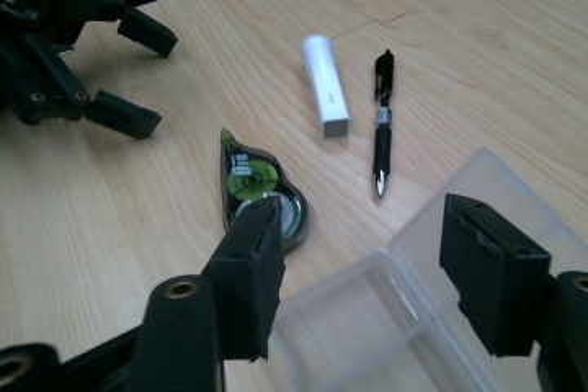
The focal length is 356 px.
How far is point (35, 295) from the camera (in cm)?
19.1
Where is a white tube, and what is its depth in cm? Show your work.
Location: (327, 81)
Endpoints: (313, 89), (339, 82)
Apparent size = √((339 − 313)² + (89 − 82)²) = 27 px
Physical size ≈ 2.0 cm
Distance from the camera = focal length × physical size ÷ apparent size = 356 × 2.0 ÷ 27 = 26.4 cm
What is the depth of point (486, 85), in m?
0.28
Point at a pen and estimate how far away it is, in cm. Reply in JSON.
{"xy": [382, 123], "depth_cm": 24.9}
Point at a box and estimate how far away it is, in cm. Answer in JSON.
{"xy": [411, 325], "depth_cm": 18.5}
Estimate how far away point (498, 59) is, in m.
0.30
